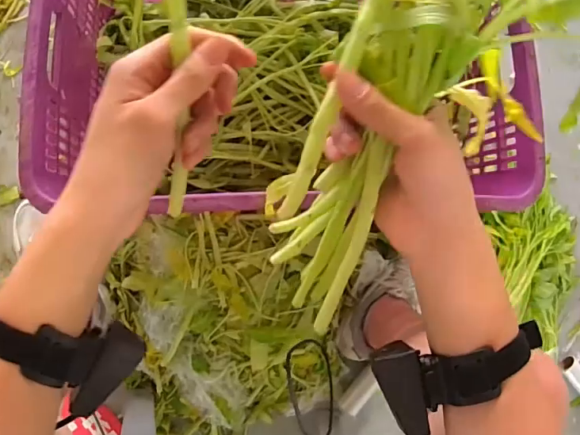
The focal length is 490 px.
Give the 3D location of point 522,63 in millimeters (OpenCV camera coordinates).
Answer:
(303, -203, 562)

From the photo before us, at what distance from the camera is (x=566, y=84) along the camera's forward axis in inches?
38.79

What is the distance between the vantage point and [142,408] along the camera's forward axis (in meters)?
0.753

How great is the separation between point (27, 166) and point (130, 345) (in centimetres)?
27.3

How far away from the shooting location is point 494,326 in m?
0.296

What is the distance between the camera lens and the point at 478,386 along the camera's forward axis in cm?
29.0

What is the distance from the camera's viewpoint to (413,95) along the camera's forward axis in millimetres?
301

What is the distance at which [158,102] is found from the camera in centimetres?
25.4

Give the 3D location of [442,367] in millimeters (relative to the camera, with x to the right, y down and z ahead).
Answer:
(105, 101, 309)

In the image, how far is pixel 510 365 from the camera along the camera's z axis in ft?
0.959

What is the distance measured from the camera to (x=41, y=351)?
0.251m

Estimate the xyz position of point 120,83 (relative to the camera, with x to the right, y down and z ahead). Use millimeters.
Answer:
(-97, -78, 263)

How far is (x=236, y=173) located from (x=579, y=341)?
874mm

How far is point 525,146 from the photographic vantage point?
0.576 meters

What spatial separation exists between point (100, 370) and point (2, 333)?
75 mm
